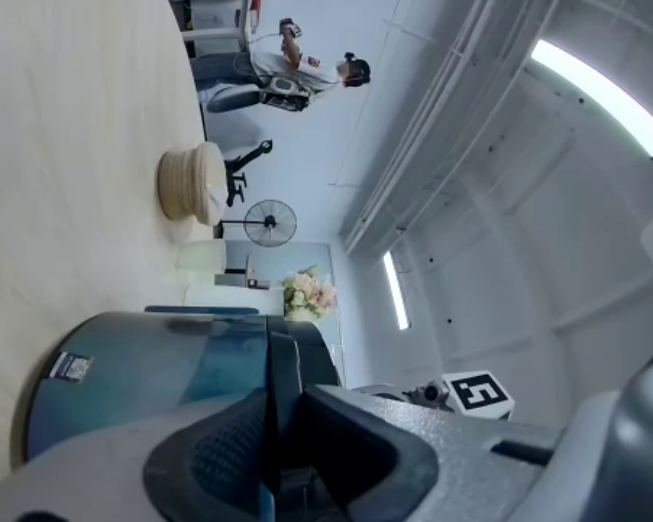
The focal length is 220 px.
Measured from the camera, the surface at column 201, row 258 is 15.7in away.
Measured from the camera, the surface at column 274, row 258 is 172.1in away.
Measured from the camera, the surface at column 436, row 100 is 88.5in away.
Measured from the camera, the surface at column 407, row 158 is 113.2in away.
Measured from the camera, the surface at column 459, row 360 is 119.3in away.
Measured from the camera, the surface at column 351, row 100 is 104.0in away.
